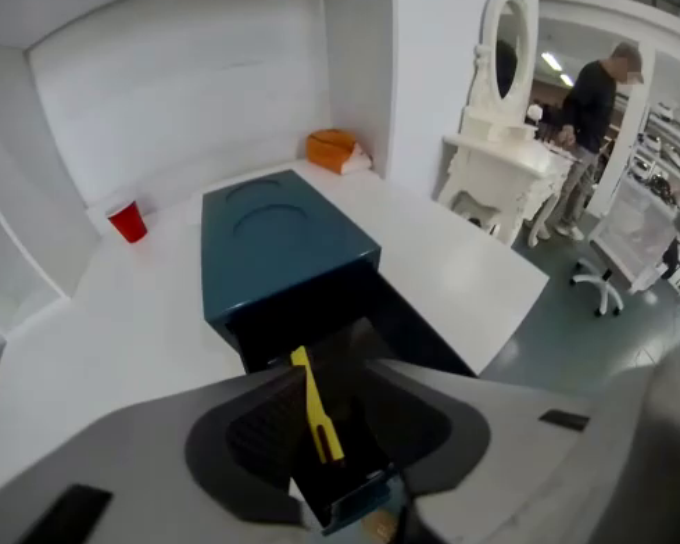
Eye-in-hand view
the teal box located at x=278, y=240 depth (from camera) (centimetres) ... 18.7
true distance point x=281, y=135 to point x=281, y=232 (centimetres) ... 38.7
farther of point x=383, y=108 and point x=243, y=287 ... point x=383, y=108
